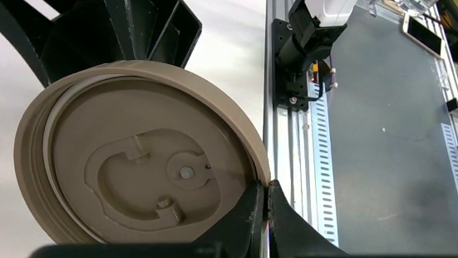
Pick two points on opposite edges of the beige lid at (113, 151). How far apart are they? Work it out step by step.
Real size ≈ 10.8 cm
Edge pixels: (14, 151), (265, 151)
Apparent size = 265 − 14 = 251 px
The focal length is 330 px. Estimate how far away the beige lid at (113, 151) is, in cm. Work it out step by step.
Depth = focal length × real size / apparent size = 330 × 10.8 / 251 = 14.2 cm
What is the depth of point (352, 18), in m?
0.780
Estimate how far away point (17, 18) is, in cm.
19.3
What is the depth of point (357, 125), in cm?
64.8
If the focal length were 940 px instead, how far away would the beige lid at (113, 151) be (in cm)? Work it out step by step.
Depth = focal length × real size / apparent size = 940 × 10.8 / 251 = 40.4 cm
